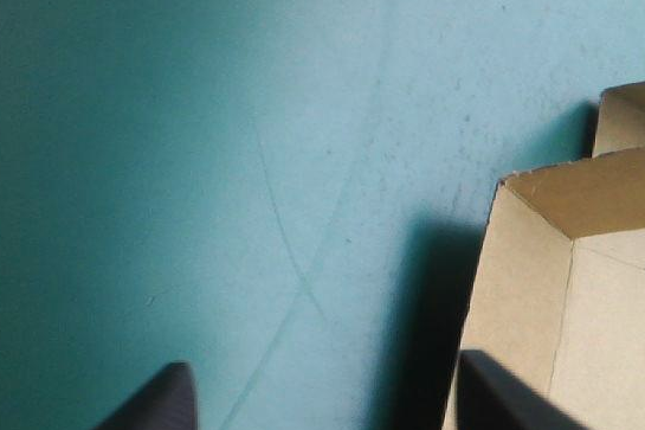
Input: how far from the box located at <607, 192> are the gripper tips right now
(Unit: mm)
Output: about 239 mm
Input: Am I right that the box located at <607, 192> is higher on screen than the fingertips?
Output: yes
